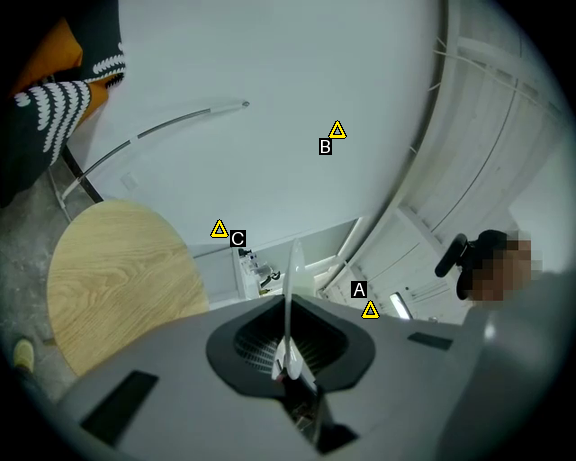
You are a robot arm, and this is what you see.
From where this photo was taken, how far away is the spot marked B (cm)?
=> ~69.9 cm.
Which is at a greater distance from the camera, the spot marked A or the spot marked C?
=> The spot marked A.
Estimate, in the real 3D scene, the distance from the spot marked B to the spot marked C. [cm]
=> ~107.5 cm.
